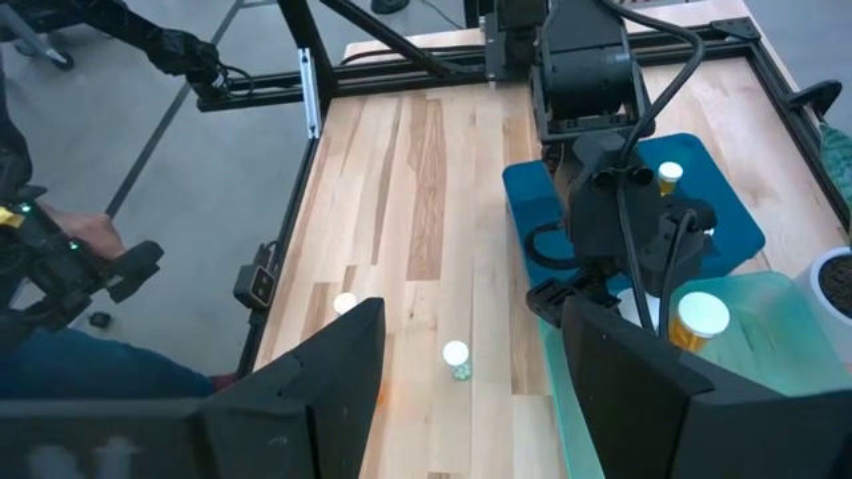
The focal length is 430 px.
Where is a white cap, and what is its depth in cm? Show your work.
Pixel: (702, 310)
Endpoints: (678, 314), (728, 314)
Span in pixels = 728 - 678 = 50 px
Actual span ≈ 4.6 cm
Distance = focal length * actual span / span in pixels = 430 * 4.6 / 50 = 39.6 cm
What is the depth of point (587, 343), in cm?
8.9
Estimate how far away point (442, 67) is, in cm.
79.2
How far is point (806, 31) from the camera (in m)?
2.032
